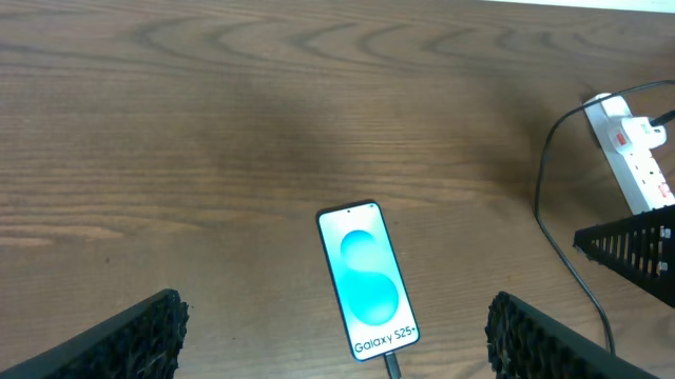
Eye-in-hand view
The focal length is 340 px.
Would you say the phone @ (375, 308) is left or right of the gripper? Right
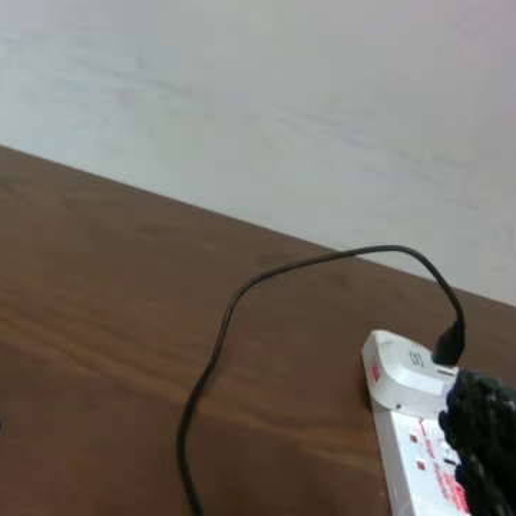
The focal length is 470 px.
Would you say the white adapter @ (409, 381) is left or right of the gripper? Right
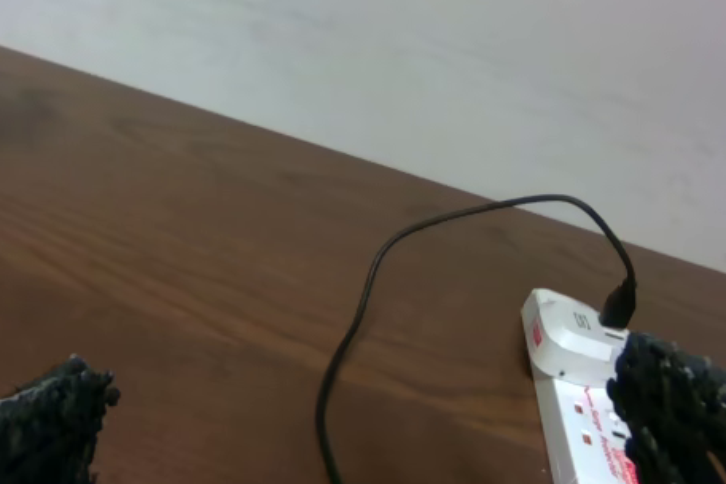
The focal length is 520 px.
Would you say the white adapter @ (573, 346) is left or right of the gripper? Right
